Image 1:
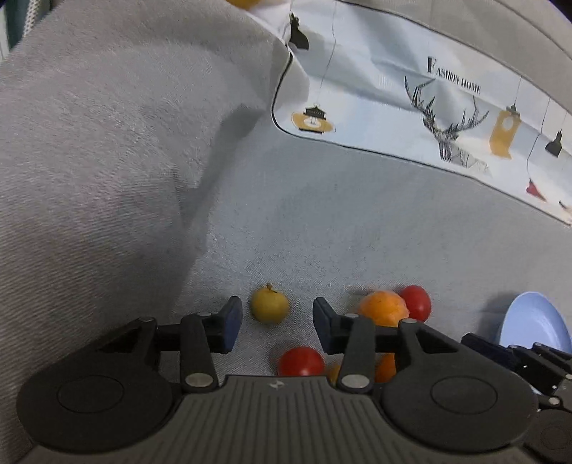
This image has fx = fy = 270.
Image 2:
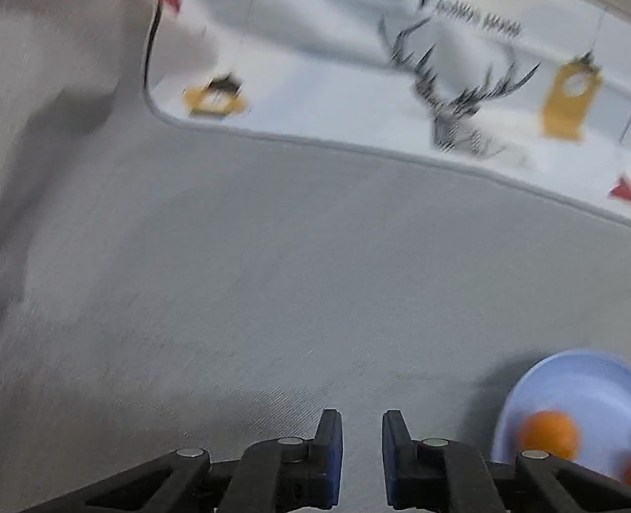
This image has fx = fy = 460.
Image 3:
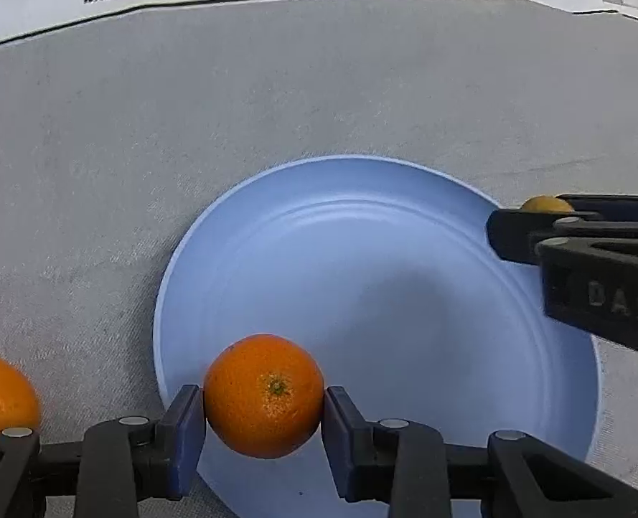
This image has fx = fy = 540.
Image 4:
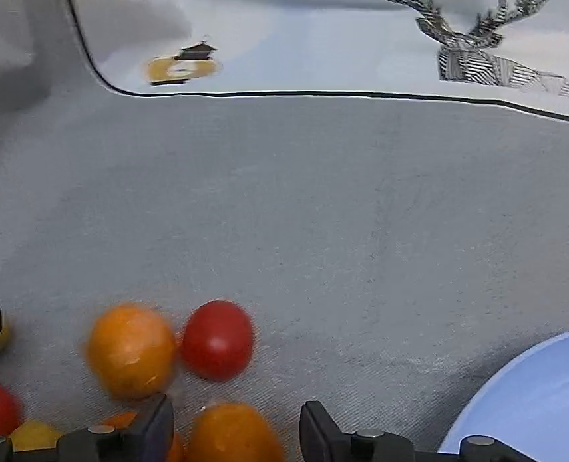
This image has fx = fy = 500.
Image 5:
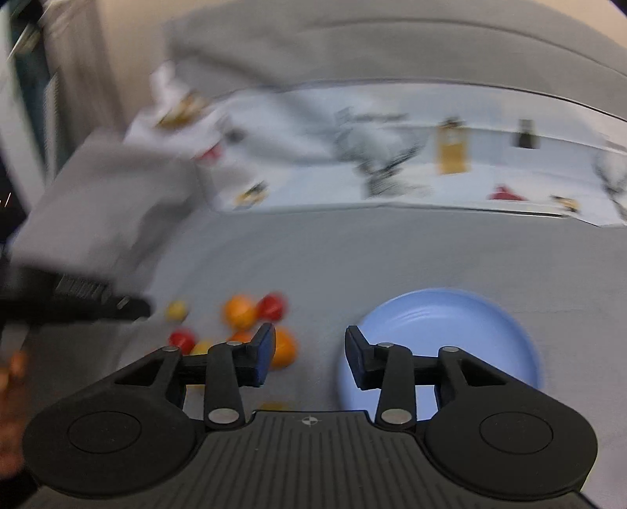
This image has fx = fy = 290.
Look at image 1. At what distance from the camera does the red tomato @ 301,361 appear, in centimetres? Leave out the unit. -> 16.0
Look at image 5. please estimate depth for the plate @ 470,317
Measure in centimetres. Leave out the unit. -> 28.8
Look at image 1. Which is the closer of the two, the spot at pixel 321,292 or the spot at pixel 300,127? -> spot at pixel 321,292
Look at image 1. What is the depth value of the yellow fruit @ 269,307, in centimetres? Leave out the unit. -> 18.7
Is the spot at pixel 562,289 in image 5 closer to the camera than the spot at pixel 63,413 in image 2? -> no
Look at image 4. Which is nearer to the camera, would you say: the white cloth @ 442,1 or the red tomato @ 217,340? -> red tomato
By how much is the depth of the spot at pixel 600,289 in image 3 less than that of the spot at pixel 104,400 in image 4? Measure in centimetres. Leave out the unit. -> 8.8
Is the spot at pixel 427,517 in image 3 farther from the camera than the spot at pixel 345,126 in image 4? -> no
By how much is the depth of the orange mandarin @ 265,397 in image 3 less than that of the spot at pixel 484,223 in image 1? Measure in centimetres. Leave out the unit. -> 14.3
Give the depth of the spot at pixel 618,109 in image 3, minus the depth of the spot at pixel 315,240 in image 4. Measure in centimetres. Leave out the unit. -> 16.1
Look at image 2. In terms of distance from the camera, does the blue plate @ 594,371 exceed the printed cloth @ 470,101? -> no
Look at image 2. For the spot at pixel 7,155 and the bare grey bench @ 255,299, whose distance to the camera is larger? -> bare grey bench @ 255,299
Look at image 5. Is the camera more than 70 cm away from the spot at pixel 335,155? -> no
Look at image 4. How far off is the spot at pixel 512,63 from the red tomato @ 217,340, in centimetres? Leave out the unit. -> 34.5
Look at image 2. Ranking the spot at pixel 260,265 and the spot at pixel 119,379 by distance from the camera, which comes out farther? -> spot at pixel 260,265
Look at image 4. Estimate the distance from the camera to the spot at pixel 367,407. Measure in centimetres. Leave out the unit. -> 19.2
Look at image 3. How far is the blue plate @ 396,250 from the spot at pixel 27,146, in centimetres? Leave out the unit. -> 21.2
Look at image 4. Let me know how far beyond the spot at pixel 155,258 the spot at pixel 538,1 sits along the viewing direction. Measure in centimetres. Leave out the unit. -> 13.1
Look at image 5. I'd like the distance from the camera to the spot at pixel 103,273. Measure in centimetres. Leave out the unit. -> 28.1
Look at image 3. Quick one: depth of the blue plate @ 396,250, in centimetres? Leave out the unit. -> 27.0
